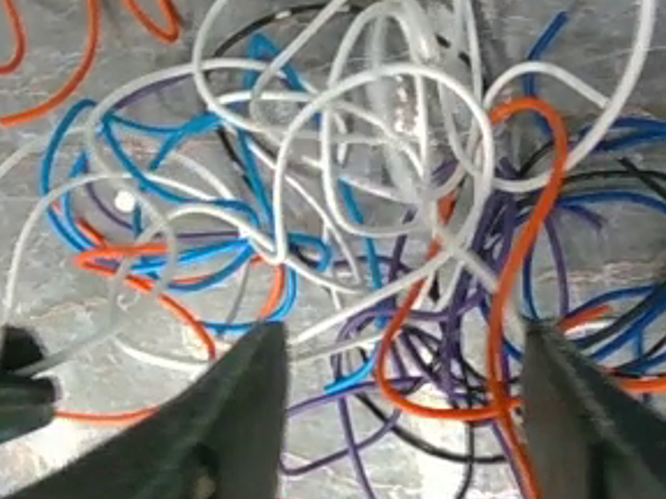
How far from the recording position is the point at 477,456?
0.241 meters

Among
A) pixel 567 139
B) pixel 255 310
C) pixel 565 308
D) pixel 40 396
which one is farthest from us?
pixel 255 310

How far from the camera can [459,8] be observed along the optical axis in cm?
18.0

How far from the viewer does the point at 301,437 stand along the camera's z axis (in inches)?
10.49

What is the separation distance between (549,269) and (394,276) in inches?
1.45

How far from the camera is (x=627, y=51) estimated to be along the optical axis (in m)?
0.170

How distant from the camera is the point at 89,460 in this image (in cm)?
9.5

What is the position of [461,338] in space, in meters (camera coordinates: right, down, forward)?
(0.032, 0.022, 0.220)

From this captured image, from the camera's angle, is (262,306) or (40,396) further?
(262,306)

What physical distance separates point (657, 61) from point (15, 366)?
12.7cm

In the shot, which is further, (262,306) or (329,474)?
(329,474)

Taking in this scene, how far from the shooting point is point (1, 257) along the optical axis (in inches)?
11.04

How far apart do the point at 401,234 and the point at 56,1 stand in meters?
0.101

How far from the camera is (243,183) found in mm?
226

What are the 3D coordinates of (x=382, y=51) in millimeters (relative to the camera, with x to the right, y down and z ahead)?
(10, -39, 178)

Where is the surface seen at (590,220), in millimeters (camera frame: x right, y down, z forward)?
(56, -6, 192)

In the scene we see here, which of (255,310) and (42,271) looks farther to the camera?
(42,271)

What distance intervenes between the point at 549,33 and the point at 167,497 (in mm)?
126

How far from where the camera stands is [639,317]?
7.64 inches

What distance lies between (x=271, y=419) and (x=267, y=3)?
0.101 meters

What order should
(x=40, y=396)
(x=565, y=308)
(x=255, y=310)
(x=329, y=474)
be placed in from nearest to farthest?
(x=40, y=396) → (x=565, y=308) → (x=255, y=310) → (x=329, y=474)

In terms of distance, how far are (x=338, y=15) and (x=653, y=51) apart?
66 mm

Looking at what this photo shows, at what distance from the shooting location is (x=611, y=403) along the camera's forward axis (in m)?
0.105
